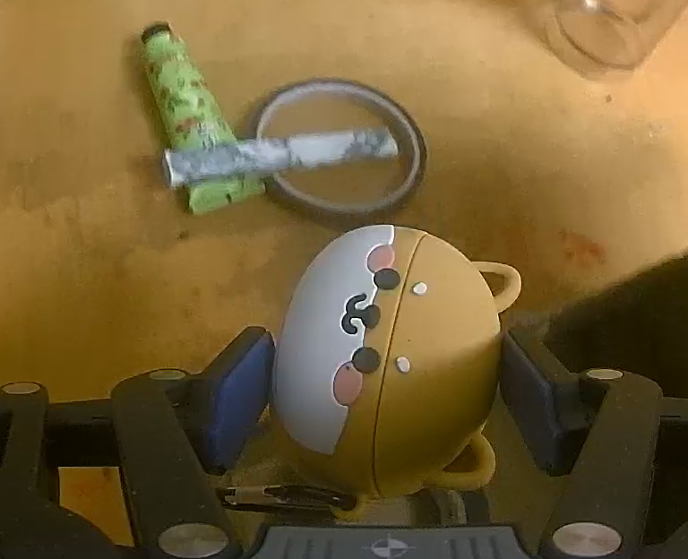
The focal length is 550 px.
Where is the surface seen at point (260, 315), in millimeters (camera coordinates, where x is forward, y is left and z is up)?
(201, 31, -14)

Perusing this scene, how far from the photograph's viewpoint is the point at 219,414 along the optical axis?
0.097m

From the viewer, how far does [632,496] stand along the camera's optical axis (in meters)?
0.061

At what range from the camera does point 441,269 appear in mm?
124

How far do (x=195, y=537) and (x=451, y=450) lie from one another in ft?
0.237

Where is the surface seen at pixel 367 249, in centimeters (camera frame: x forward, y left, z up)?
(12.7, -0.5, 0.7)

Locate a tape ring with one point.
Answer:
(411, 175)

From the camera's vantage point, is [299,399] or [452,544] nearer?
[452,544]

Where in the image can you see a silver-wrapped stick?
[282,156]

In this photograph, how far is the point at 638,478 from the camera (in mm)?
65

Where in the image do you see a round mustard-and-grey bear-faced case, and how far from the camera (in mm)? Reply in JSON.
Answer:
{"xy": [394, 356], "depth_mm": 114}

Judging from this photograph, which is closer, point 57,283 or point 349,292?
point 349,292

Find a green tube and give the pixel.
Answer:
(184,96)

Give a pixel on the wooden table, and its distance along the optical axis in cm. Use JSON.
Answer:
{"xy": [36, 311], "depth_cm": 18.2}

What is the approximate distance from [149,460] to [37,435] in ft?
0.068

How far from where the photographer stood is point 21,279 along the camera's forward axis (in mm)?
185

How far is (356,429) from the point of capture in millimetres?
113

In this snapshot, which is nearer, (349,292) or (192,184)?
(349,292)

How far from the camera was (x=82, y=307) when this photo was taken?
0.613 feet

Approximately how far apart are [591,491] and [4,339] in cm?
19.1

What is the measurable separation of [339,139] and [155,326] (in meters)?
0.108

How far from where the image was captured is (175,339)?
0.626 ft
